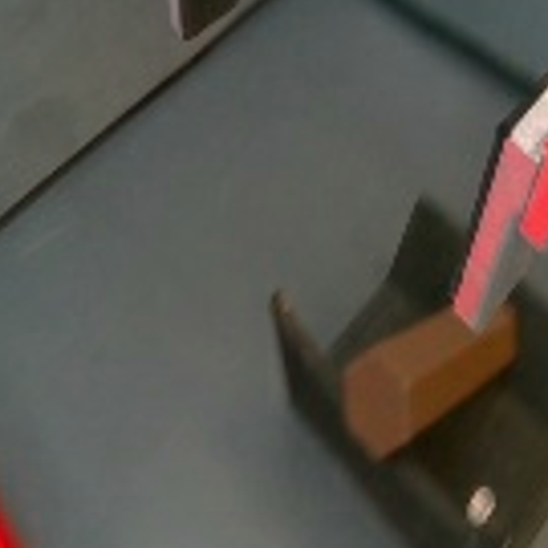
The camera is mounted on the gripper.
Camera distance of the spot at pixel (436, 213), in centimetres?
33.1 cm.

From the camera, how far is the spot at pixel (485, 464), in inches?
11.8 in.

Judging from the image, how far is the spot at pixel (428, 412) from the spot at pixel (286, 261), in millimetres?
148 mm.

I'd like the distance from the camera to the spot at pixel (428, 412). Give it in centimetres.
24.7 cm.

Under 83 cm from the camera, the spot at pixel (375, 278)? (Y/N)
Y.

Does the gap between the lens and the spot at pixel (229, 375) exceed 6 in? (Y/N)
Y.

